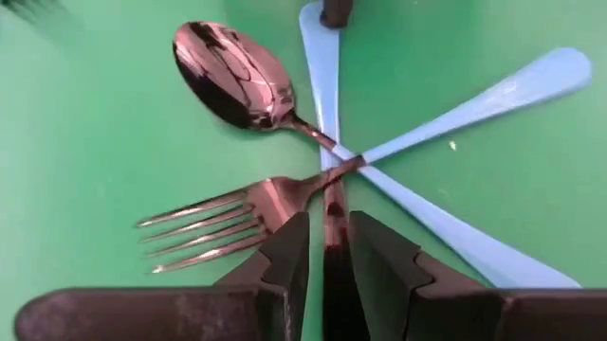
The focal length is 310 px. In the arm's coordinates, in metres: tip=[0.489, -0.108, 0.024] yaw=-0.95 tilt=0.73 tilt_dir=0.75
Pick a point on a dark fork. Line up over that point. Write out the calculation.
Dark fork: at (275, 202)
Spot straight below the gripper: (336, 236)
Gap right in the image ≈ -0.025 m
Gap up in the image ≈ 0.015 m
Image right, in the arm's axes = (cos(yaw), sin(yaw)) = (cos(-0.95), sin(-0.95)) = (0.582, -0.813)
Image up, in the arm's axes = (-sin(yaw), cos(yaw)) = (0.813, 0.582)
Move = gap right × image right + gap up × image up = -0.025 × (0.582, -0.813) + 0.015 × (0.813, 0.582) = (-0.002, 0.029) m
Target = tip + move = (0.489, -0.108) + (-0.002, 0.029) = (0.487, -0.079) m
Distance to move = √((-0.002)² + 0.029²) = 0.029 m
Lined up to begin with (within 0.02 m)? 0.029 ≥ 0.02, so no
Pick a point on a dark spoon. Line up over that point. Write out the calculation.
Dark spoon: at (232, 77)
Spot straight below the gripper: (336, 236)
Gap right in the image ≈ -0.042 m
Gap up in the image ≈ 0.070 m
Image right, in the arm's axes = (cos(yaw), sin(yaw)) = (cos(-0.95), sin(-0.95)) = (0.582, -0.813)
Image up, in the arm's axes = (-sin(yaw), cos(yaw)) = (0.813, 0.582)
Move = gap right × image right + gap up × image up = -0.042 × (0.582, -0.813) + 0.070 × (0.813, 0.582) = (0.032, 0.075) m
Target = tip + move = (0.489, -0.108) + (0.032, 0.075) = (0.521, -0.033) m
Distance to move = √(0.032² + 0.075²) = 0.082 m
Lined up to begin with (within 0.02 m)? 0.082 ≥ 0.02, so no
